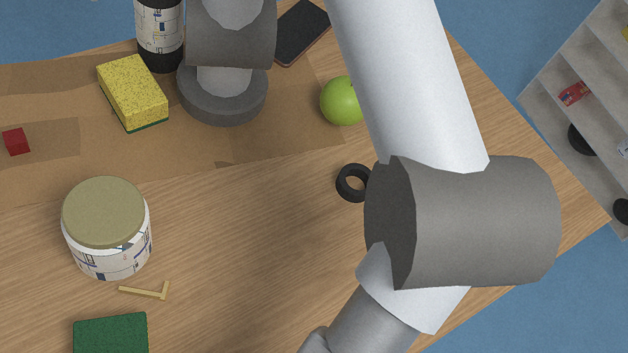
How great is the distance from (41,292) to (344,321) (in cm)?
35.2

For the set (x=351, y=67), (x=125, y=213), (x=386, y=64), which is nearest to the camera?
(x=386, y=64)

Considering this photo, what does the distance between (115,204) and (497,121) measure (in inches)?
22.81

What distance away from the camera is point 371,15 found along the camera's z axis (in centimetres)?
32.9

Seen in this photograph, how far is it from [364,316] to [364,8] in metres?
0.20

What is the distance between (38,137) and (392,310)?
19.53 inches

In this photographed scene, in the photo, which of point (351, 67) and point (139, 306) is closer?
point (351, 67)

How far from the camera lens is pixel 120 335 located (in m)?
0.50

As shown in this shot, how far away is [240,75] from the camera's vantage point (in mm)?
646

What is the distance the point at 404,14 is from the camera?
326 mm

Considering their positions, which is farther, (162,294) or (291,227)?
(291,227)

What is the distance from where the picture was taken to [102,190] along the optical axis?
19.86 inches

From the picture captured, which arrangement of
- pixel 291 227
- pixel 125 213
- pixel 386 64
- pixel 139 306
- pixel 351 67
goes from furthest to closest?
pixel 291 227 → pixel 139 306 → pixel 125 213 → pixel 351 67 → pixel 386 64

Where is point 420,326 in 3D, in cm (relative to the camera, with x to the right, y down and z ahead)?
(6.9, 9.7, 33.7)

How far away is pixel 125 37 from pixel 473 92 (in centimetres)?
130.1

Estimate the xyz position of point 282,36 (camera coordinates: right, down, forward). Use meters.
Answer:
(-0.047, -0.211, 0.786)

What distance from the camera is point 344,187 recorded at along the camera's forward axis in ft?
2.17

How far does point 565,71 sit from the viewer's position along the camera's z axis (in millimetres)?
1927

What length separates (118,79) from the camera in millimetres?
642

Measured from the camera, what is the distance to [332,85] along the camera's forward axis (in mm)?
693

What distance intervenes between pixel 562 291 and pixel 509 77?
0.87 meters

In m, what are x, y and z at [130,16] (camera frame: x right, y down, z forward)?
(-0.629, -0.548, 1.780)

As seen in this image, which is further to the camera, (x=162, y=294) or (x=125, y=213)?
(x=162, y=294)
